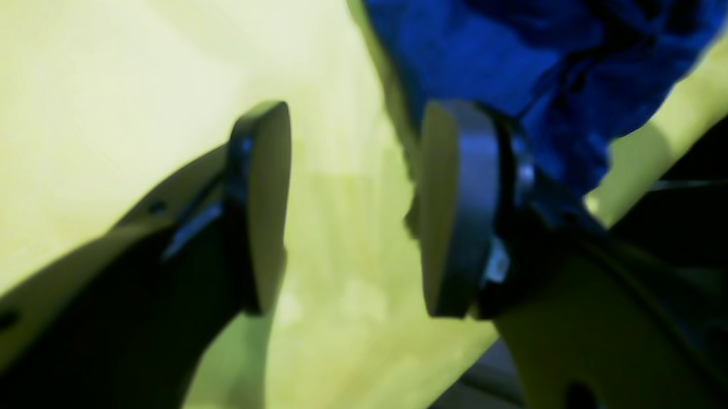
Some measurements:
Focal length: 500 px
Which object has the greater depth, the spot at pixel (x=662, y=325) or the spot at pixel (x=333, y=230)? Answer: I'd go with the spot at pixel (x=333, y=230).
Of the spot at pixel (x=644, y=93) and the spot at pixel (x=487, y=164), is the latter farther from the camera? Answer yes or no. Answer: no
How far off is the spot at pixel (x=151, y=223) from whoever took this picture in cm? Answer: Its depth is about 7.8cm.
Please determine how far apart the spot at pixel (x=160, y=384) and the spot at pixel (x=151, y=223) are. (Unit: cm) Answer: That's roughly 2.5cm.
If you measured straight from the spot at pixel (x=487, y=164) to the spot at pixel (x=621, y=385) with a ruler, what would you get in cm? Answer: Around 3.8cm.
